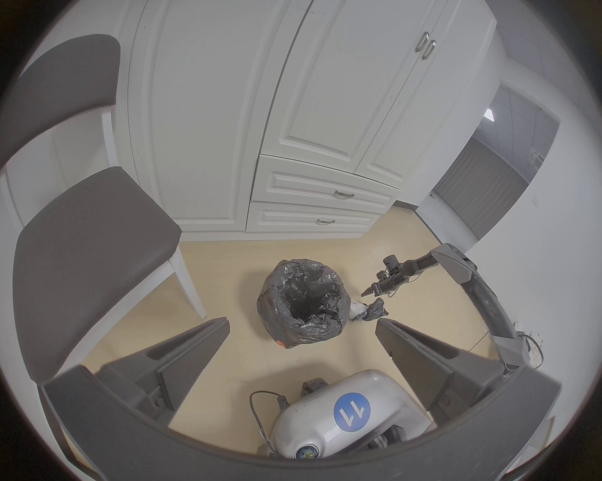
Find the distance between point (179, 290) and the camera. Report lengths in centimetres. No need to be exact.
52 cm.
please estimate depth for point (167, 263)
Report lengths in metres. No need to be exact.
0.23 m.
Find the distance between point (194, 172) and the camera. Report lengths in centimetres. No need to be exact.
44 cm.
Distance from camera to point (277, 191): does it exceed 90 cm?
No.
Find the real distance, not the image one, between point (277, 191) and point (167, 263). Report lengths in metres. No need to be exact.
0.46 m.
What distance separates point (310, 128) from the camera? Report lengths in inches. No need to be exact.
18 in.
